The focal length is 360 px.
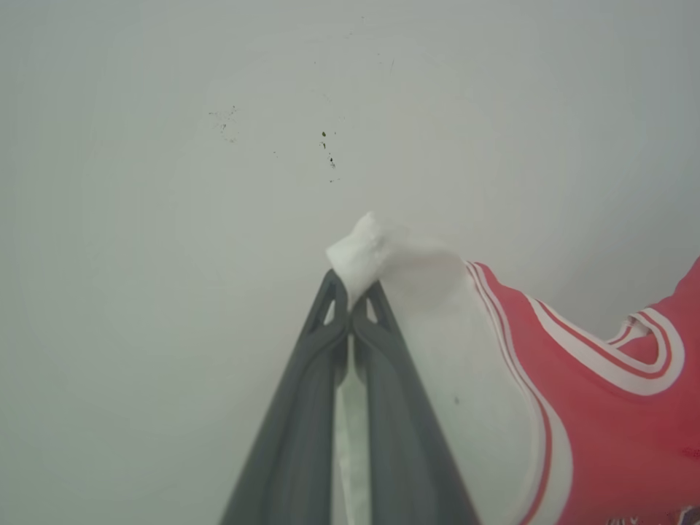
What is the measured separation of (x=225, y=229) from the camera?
43.1cm

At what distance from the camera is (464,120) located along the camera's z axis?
46.2 cm

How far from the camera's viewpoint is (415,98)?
45.1 centimetres

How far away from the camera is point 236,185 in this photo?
1.391 feet

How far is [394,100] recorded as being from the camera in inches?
17.68

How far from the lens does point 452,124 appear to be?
1.513 feet

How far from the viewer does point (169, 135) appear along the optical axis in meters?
0.401
